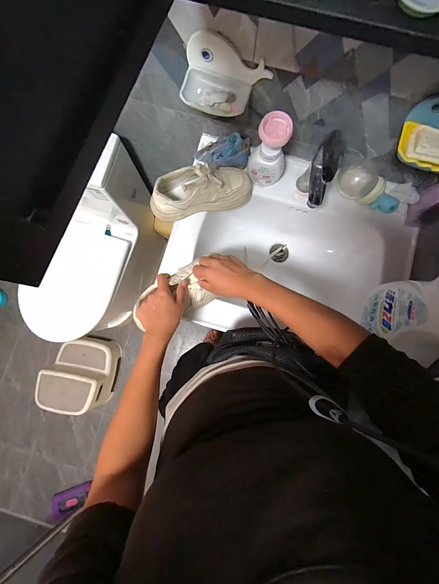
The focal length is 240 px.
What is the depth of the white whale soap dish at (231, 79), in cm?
44.4
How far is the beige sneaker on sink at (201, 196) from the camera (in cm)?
57.1
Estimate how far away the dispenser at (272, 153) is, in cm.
54.3
